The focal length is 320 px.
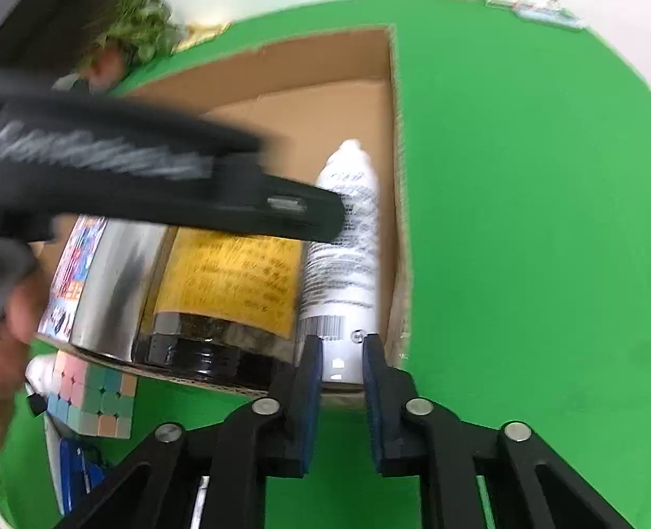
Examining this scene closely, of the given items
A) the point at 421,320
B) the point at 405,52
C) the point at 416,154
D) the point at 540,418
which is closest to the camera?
the point at 540,418

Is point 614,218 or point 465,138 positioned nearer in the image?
point 614,218

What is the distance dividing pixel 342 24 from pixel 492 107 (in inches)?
14.82

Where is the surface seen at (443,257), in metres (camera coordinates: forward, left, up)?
(0.219, -0.083, 0.004)

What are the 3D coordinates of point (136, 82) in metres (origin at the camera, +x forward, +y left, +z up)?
(0.659, 0.510, 0.475)

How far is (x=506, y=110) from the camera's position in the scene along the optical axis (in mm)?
273

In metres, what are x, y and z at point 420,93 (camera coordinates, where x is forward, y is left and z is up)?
(0.316, -0.104, 0.190)

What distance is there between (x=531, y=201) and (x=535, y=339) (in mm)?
113

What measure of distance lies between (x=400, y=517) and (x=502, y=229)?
208 mm

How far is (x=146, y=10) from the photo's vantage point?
59.6 cm

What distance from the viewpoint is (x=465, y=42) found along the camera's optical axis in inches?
14.10

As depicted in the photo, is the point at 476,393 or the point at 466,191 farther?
the point at 466,191

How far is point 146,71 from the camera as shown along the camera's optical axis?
680mm

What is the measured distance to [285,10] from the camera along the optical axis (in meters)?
0.624

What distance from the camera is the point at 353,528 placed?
149 millimetres

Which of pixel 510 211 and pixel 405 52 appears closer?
pixel 510 211

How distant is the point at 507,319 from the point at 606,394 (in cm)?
9.1

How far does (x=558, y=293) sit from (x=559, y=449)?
104mm

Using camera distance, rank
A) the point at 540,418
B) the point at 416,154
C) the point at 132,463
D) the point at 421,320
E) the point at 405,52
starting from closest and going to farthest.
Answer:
the point at 132,463 < the point at 540,418 < the point at 421,320 < the point at 416,154 < the point at 405,52

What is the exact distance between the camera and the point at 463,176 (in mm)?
247

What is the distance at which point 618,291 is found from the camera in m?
0.163

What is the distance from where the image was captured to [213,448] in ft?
0.225

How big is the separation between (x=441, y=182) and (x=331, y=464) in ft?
0.740
